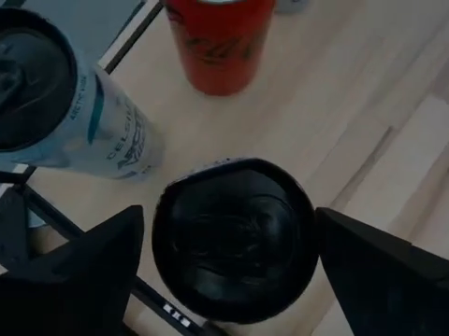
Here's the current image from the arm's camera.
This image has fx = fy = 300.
[INFO] jaws-to-black lid at (5, 70) translation: left: 8.5 centimeters, up: 5.2 centimeters, forward: 1.8 centimeters
[INFO] gripper move toward the red Coca-Cola can: left: 0.6 centimeters, up: 7.2 centimeters, forward: 7.2 centimeters
[INFO] alignment offset from the gripper axis to the white-and-blue canned beverage at (32, 105): left: 7.4 centimeters, up: 4.0 centimeters
[INFO] the white-and-blue canned beverage at (32, 105) forward separation from the gripper tips along the approach axis: 1.3 centimeters
